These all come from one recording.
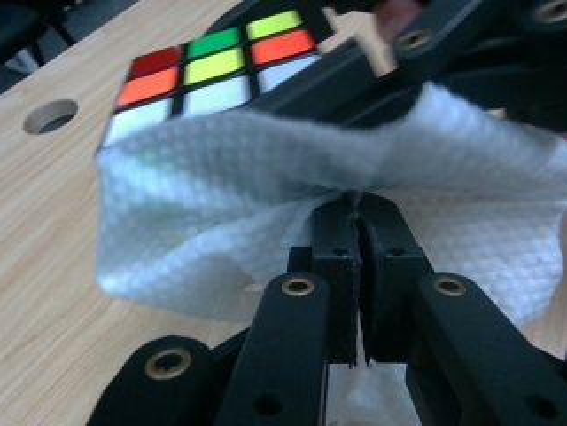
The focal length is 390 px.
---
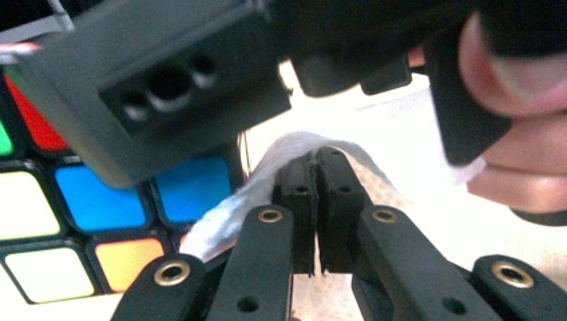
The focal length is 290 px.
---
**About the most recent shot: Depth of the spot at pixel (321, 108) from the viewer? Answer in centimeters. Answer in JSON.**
{"value_cm": 33.1}

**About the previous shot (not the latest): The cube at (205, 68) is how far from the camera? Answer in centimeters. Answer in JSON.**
{"value_cm": 10.3}

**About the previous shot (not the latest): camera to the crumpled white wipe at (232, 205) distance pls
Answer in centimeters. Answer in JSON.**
{"value_cm": 10.0}

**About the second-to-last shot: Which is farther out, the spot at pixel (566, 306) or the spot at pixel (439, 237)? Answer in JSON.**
{"value": "spot at pixel (566, 306)"}

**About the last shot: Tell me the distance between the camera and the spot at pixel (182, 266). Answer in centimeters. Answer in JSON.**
{"value_cm": 6.8}

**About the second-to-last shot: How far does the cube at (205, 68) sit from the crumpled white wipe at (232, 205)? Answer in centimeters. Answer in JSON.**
{"value_cm": 3.7}

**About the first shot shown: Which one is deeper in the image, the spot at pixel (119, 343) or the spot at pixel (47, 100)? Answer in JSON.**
{"value": "spot at pixel (47, 100)"}

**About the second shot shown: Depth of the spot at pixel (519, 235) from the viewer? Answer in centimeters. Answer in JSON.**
{"value_cm": 19.1}

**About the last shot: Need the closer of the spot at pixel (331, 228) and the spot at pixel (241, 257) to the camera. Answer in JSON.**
{"value": "spot at pixel (241, 257)"}

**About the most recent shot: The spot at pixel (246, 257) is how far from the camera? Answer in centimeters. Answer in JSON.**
{"value_cm": 6.7}

